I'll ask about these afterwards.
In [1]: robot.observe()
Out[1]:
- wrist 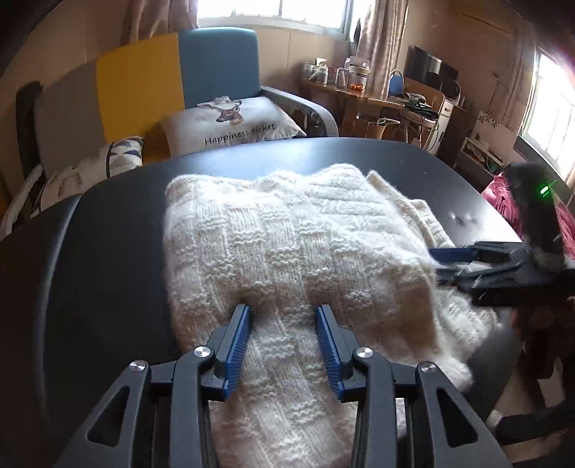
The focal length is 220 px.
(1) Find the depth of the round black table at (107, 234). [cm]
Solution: 21.9
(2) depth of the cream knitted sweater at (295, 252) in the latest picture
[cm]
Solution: 12.8
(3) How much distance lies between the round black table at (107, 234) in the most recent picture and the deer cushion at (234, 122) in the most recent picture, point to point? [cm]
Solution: 65.3
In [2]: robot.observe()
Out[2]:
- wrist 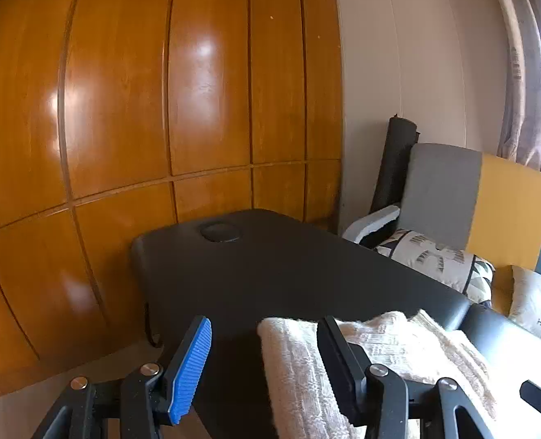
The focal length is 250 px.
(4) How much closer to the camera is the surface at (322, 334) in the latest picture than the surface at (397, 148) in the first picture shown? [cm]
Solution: 35.6
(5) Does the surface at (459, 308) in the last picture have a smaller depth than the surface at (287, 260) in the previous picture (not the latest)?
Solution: no
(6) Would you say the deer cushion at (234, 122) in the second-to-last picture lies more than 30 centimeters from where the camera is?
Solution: yes
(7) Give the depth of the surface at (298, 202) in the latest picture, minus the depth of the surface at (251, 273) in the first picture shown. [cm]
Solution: 134.8
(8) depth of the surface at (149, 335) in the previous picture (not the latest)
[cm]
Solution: 15.3
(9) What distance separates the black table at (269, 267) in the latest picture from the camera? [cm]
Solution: 59.6
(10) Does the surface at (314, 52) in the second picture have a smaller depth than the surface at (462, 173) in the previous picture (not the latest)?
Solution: yes
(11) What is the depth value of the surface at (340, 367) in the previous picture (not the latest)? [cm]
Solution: 7.1
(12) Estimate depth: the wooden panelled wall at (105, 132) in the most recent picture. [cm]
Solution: 70.9
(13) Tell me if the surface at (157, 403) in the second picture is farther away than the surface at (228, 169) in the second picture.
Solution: no
